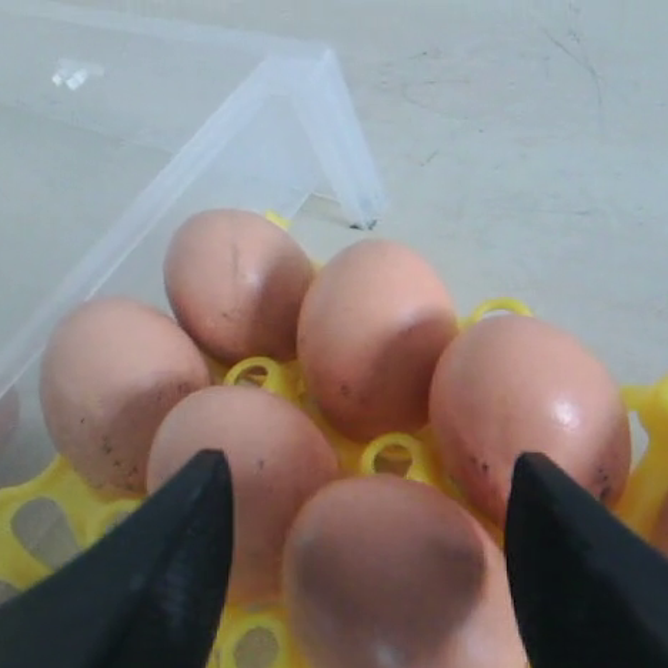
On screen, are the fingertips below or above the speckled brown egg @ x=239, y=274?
The fingertips appear below the speckled brown egg @ x=239, y=274 in the image.
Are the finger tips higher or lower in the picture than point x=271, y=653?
The finger tips are higher in the picture.
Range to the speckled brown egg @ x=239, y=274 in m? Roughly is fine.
Approximately 0.19 meters.
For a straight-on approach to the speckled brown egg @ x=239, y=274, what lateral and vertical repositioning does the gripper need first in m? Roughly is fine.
Slide 0.04 meters to the left and 0.01 meters up.
